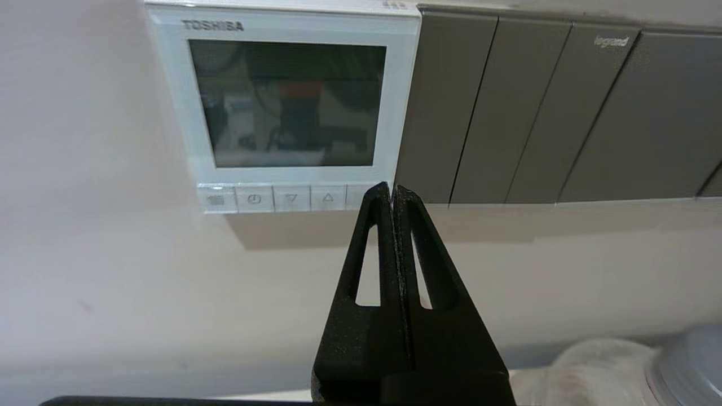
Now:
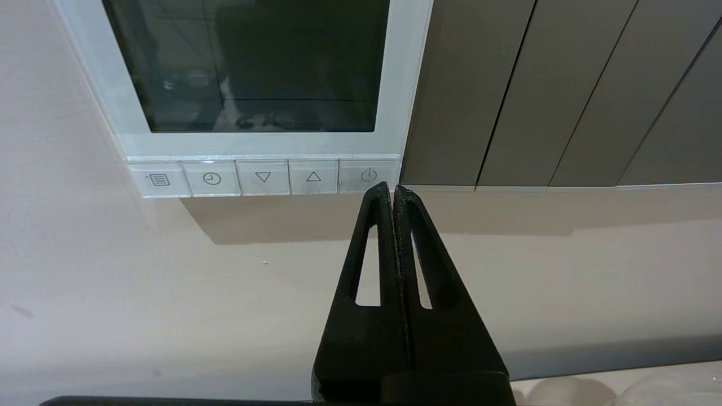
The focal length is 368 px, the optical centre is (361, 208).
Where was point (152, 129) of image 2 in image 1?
[217, 165]
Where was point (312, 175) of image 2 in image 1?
[327, 196]
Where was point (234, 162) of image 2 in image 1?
[272, 187]
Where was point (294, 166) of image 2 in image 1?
[314, 190]
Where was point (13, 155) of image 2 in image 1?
[109, 183]
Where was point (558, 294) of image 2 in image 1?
[526, 294]
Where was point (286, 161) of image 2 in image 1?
[309, 186]
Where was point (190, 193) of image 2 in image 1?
[238, 209]
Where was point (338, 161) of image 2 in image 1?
[346, 186]
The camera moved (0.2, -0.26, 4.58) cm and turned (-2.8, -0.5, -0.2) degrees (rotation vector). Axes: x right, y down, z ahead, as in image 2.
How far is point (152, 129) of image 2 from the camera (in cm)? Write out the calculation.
Match in image 1: (217, 165)
Lens distortion: small
With the camera's turn undone = (217, 165) rotated by (2.8, 0.5, 0.2) degrees = (220, 146)
Parallax in x = 220 - 152 = 68 px
Pixels from centre = 220 - 361 = -141 px
Depth = (focal length · move right - pixels from centre · move ahead) / parallax = (368 · 0.2 - (-141) · 4.58) / 68 = (73.6 - (-645.78)) / 68 = 719.38 / 68 = 10.6 cm
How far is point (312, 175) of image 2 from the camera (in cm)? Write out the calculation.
Match in image 1: (327, 196)
Lens distortion: small
With the camera's turn undone = (327, 196) rotated by (2.8, 0.5, 0.2) degrees = (330, 178)
Parallax in x = 330 - 312 = 18 px
Pixels from centre = 330 - 361 = -31 px
Depth = (focal length · move right - pixels from centre · move ahead) / parallax = (368 · 0.2 - (-31) · 4.58) / 18 = (73.6 - (-141.98)) / 18 = 215.58 / 18 = 12.0 cm
